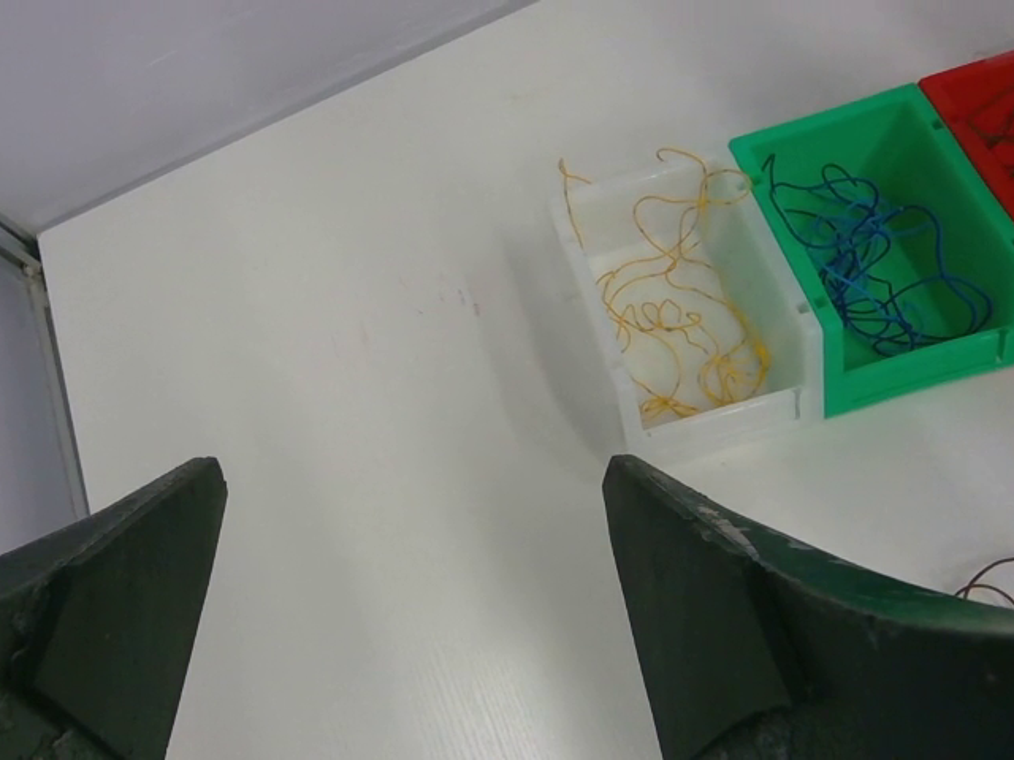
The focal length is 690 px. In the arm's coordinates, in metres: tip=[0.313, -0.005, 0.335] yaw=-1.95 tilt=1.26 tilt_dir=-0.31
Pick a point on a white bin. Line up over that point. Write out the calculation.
White bin: pixel (739, 246)
Going straight down, the gripper lands at: (527, 588)
Gap right in the image ~ 0.153 m
Gap up in the image ~ 0.203 m
Image right, in the arm's axes = (cos(yaw), sin(yaw)) = (cos(-1.95), sin(-1.95)) = (-0.370, -0.929)
Image up, in the arm's axes = (-sin(yaw), cos(yaw)) = (0.929, -0.370)
Move = gap right * image right + gap up * image up = 0.153 * (-0.370, -0.929) + 0.203 * (0.929, -0.370) = (0.132, -0.217) m
New position = tip + move = (0.313, -0.005) + (0.132, -0.217) = (0.445, -0.222) m
Distance to move = sqrt(0.132**2 + (-0.217)**2) = 0.254 m
Already lined up (within 0.02 m)? 0.254 >= 0.02, so no
